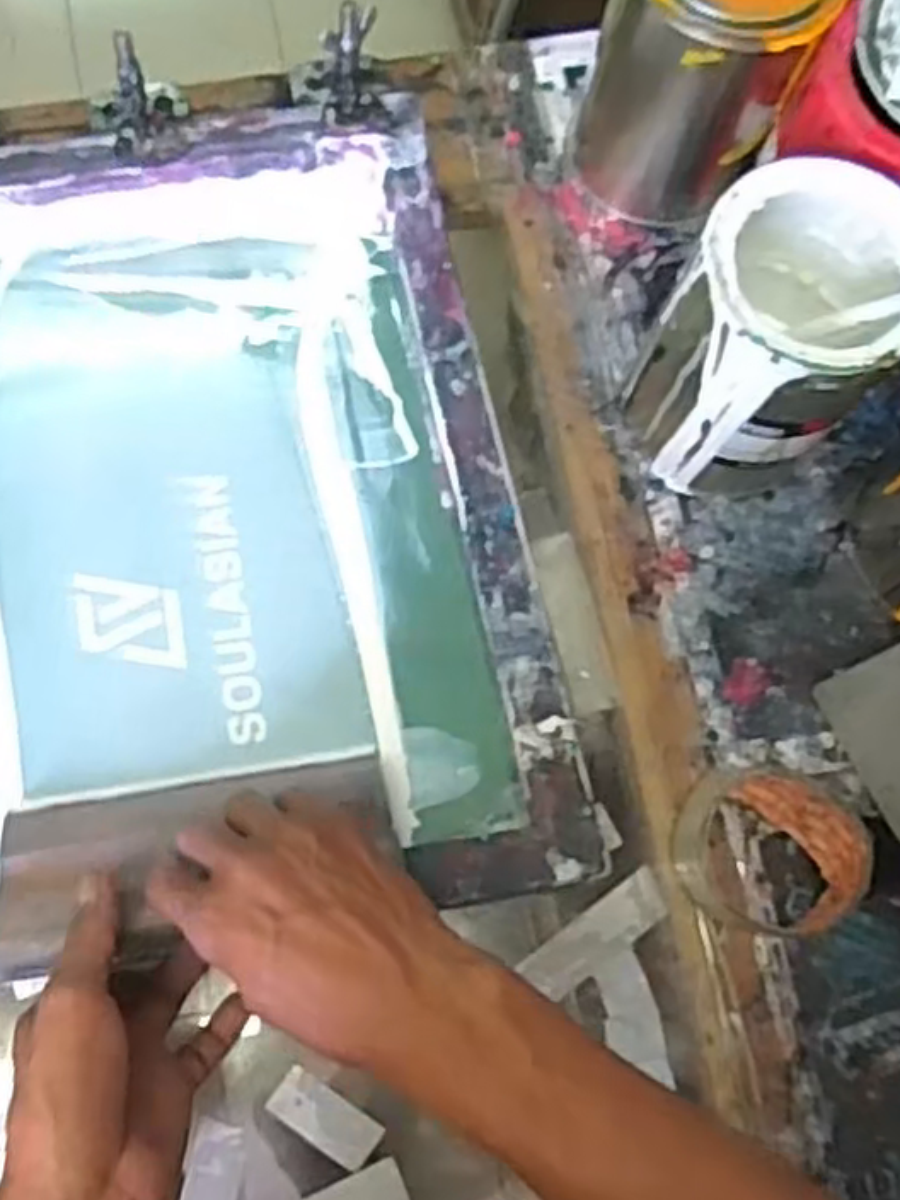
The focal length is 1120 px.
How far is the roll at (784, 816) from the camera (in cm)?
57.5
